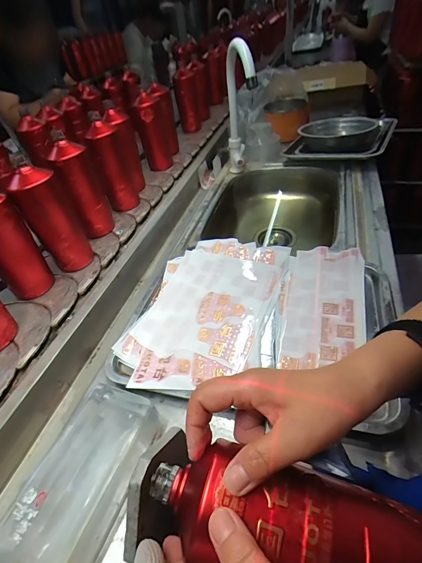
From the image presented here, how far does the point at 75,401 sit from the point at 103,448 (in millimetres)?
158

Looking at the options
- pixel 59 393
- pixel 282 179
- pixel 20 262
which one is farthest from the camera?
pixel 282 179

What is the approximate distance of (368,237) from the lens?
1.889 ft

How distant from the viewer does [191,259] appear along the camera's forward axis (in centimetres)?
59.4

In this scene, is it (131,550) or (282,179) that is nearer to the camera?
(131,550)

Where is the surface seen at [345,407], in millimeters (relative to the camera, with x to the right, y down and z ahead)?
(90, 84, 206)

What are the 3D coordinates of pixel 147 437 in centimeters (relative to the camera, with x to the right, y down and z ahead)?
(-7.1, 17.5, 34.5)

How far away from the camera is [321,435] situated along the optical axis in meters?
0.196

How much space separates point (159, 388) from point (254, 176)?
27.34 inches

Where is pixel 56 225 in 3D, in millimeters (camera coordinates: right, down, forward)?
(-276, -101, 550)

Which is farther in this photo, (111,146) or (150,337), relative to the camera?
(111,146)

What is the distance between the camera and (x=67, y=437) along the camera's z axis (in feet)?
1.121

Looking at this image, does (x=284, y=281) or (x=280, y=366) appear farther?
(x=284, y=281)

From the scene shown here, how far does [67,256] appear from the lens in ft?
1.907

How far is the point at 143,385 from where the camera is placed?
0.402m

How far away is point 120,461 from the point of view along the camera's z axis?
323 millimetres

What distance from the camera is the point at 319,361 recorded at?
40.3 centimetres

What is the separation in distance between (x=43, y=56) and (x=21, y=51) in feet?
0.301

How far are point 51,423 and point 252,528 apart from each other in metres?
0.365

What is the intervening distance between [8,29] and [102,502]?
5.969 ft

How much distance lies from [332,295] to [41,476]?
0.438m

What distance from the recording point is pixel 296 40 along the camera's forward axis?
210.1cm

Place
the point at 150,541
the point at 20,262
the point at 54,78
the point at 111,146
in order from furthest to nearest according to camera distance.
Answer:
the point at 54,78 → the point at 111,146 → the point at 20,262 → the point at 150,541
